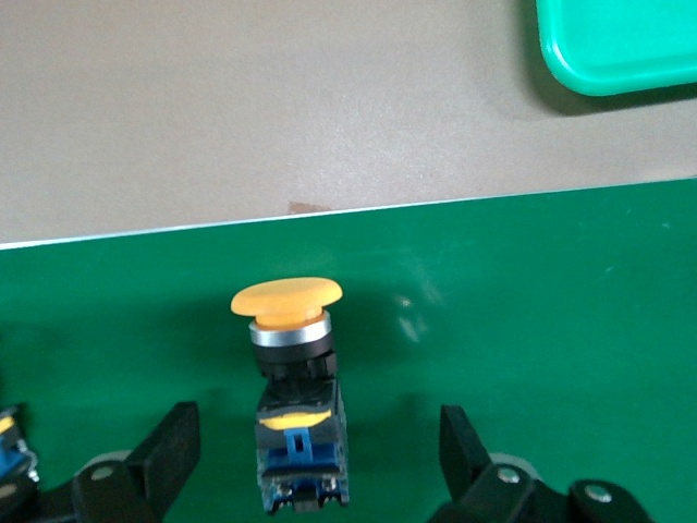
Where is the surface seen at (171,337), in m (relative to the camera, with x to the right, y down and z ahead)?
(-0.071, 0.029, 0.166)

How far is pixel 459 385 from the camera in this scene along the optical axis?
0.562ft

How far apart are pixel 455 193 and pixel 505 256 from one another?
0.078m

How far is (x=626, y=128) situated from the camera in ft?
0.777

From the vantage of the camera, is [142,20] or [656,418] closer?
[656,418]

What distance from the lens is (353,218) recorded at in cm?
16.5

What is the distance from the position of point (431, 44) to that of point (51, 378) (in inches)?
9.57

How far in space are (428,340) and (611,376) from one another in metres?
0.078

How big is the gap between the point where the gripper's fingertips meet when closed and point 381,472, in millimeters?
36

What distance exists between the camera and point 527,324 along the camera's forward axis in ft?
0.560

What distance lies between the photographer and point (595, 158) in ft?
0.780

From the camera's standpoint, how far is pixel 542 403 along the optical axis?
0.567 feet

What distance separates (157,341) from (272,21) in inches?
7.03

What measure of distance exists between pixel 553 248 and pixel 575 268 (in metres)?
0.012

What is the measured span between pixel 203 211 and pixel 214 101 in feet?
0.199

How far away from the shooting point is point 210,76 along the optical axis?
0.230 m

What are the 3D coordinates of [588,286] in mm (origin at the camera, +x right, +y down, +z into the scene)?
(97, 9, 170)

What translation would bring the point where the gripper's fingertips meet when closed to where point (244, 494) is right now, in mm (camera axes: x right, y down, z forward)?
(-33, 35, 8)

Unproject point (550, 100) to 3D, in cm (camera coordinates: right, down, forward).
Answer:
(11.2, -9.1, 23.5)

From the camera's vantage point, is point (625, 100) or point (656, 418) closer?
point (656, 418)

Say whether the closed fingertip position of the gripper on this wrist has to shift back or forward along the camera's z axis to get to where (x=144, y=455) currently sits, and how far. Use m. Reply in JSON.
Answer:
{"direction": "back", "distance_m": 0.048}

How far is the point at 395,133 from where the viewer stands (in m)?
0.235

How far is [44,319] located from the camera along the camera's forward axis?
0.538 feet

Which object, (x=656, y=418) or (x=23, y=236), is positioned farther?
(x=23, y=236)

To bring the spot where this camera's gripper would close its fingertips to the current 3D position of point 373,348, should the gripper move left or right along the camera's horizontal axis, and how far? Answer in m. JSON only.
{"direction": "right", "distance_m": 0.019}
